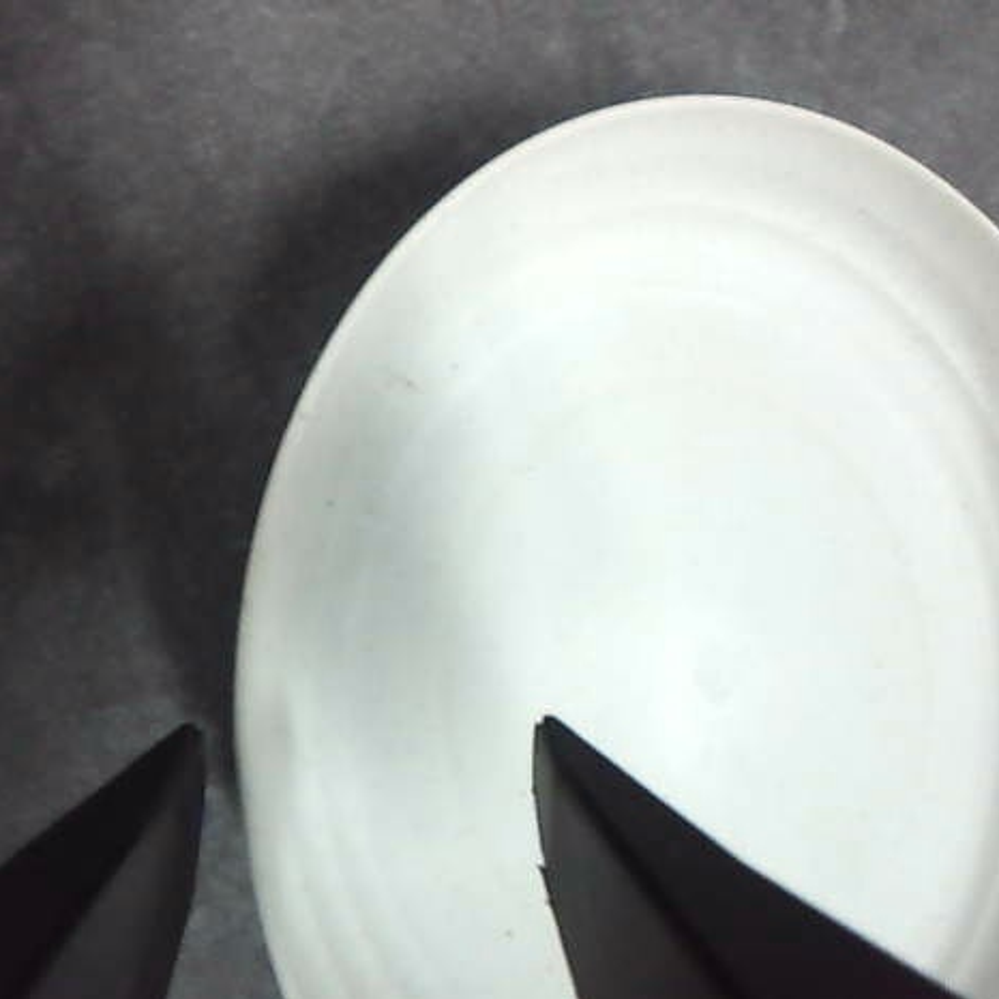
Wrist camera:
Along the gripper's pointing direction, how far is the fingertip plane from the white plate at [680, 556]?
7.4 cm
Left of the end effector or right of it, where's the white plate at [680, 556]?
right
